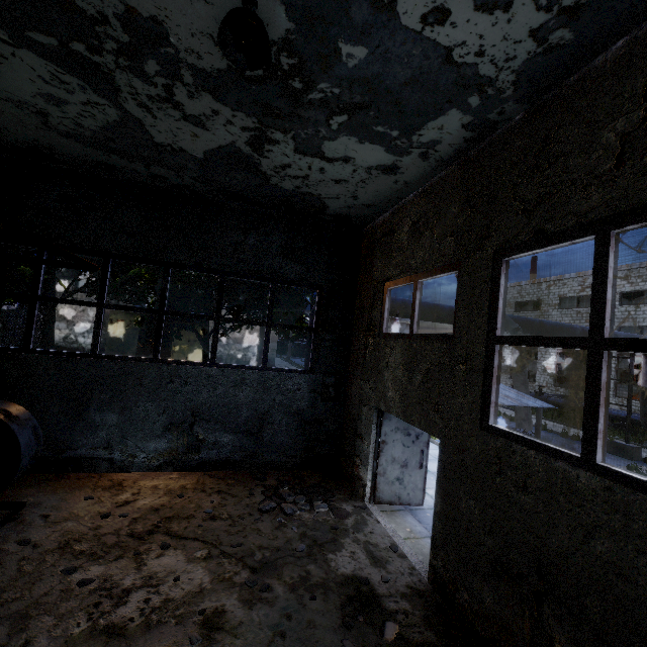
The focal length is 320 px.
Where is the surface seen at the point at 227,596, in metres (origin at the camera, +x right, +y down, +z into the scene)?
(-1.29, 3.70, 4.38)

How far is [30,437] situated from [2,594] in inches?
91.7

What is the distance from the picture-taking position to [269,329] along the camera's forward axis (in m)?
8.66

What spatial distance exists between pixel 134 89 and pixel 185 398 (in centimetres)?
625

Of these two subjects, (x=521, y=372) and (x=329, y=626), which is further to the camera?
(x=521, y=372)

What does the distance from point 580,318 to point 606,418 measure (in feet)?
96.0

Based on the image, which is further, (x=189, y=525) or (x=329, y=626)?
(x=189, y=525)

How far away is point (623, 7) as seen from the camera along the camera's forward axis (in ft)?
9.73

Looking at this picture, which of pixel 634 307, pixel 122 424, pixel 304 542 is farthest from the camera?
pixel 634 307

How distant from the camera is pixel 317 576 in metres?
4.93

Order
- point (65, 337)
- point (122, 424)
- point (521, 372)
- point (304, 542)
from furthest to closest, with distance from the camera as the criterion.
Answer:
point (65, 337) → point (521, 372) → point (122, 424) → point (304, 542)

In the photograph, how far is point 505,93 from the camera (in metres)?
4.06

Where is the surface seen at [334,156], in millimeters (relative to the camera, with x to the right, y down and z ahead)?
(192, -3022, 5844)

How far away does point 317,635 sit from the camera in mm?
3955

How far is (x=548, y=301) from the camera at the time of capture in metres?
28.9

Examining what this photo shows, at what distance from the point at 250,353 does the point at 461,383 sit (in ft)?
89.7

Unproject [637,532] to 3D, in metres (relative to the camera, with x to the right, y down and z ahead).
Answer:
(2.61, 1.73, 2.69)

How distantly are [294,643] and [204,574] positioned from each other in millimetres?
1671

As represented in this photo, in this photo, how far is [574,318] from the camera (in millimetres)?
26562

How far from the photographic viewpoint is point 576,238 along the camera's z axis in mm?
3492

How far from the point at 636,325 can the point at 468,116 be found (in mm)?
26858

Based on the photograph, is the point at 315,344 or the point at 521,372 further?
the point at 521,372

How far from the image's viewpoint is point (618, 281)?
23.9 m
